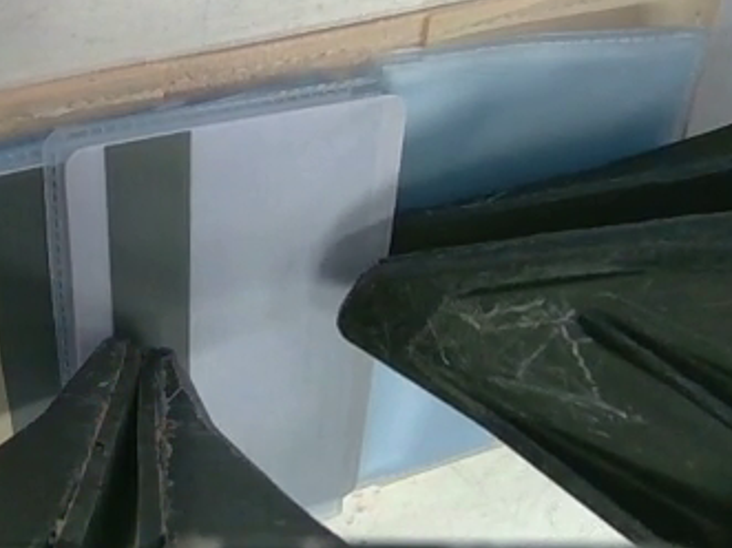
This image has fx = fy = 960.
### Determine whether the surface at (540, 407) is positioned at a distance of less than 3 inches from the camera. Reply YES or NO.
NO.

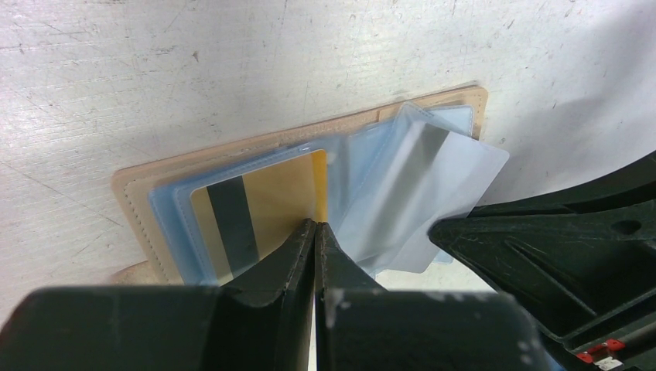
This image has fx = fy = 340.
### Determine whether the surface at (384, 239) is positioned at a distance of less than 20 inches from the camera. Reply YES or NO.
YES.

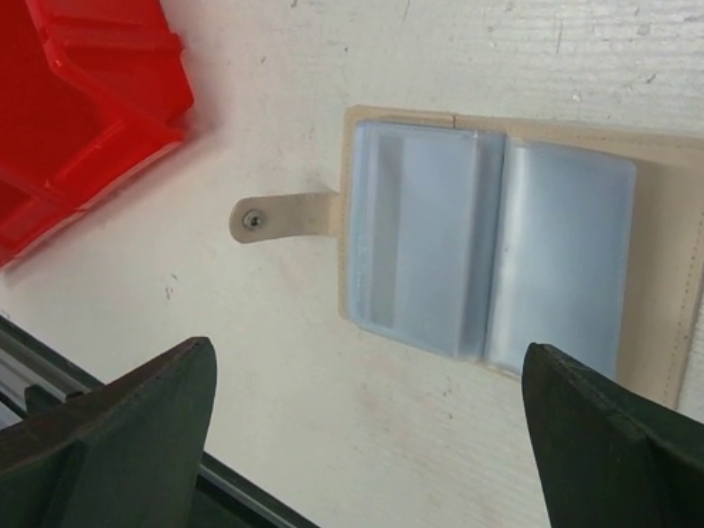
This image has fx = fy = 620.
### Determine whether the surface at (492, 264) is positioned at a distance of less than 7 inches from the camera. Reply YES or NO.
NO.

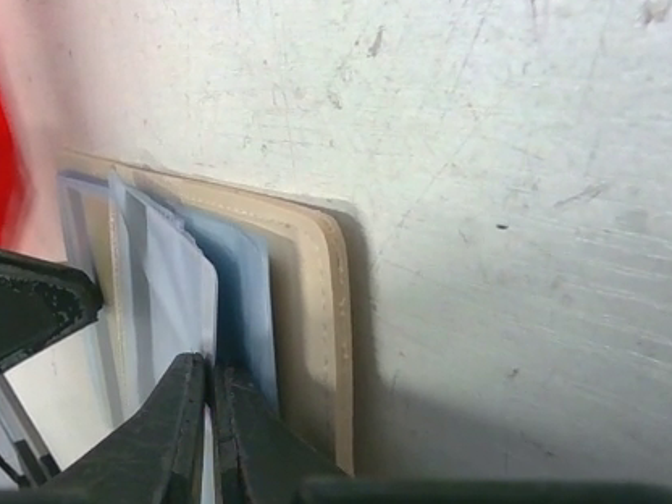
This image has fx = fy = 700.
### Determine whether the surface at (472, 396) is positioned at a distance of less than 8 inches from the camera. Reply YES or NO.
YES.

